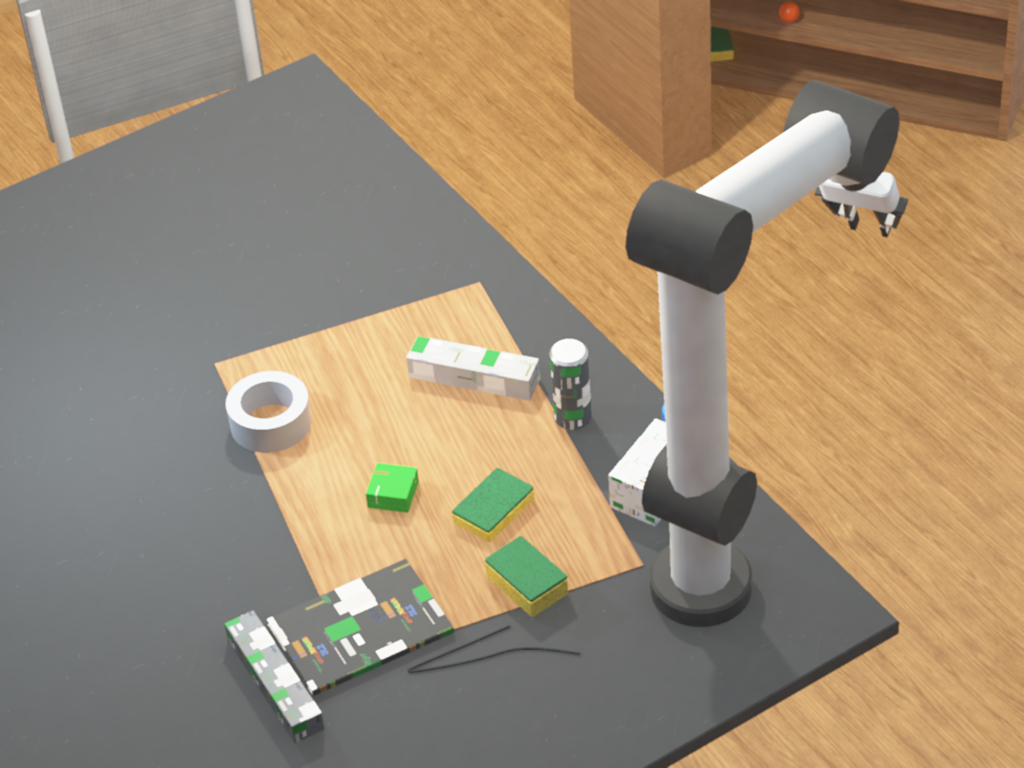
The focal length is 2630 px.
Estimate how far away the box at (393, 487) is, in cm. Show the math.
Real size ≈ 6.4 cm
Opposite edges: (369, 484), (415, 490)
Size in pixels = sqrt((415 - 369)^2 + (490 - 484)^2) = 46 px
Distance = focal length * real size / size in pixels = 2630 * 6.4 / 46 = 365.9 cm
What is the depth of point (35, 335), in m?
3.92
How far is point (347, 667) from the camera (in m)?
3.41
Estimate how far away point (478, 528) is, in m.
3.56
